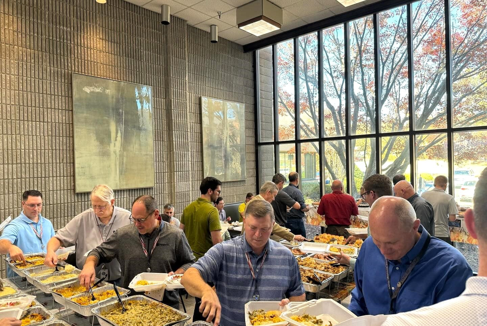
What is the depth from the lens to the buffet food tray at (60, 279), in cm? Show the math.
Edge pixels: (33, 284), (80, 272)
Actual size across the view ≈ 35.2 cm
Size in the image = √((80 - 33)² + (284 - 272)²) = 49 px
Focal length ≈ 310 px
Depth = focal length · actual size / size in the image = 310 · 35.2 / 49 = 222.7 cm
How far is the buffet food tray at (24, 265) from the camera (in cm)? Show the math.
Edge pixels: (4, 261), (45, 256)
Actual size across the view ≈ 36.6 cm
Size in the image = √((45 - 4)² + (261 - 256)²) = 41 px
Depth = focal length · actual size / size in the image = 310 · 36.6 / 41 = 276.7 cm
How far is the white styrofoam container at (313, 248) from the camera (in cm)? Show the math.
Edge pixels: (299, 247), (327, 248)
Actual size across the view ≈ 35.0 cm
Size in the image = √((327 - 299)² + (248 - 247)²) = 28 px
Depth = focal length · actual size / size in the image = 310 · 35.0 / 28 = 387.5 cm
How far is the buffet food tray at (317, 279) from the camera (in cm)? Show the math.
Edge pixels: (299, 267), (334, 277)
Actual size across the view ≈ 31.4 cm
Size in the image = √((334 - 299)² + (277 - 267)²) = 36 px
Depth = focal length · actual size / size in the image = 310 · 31.4 / 36 = 270.4 cm
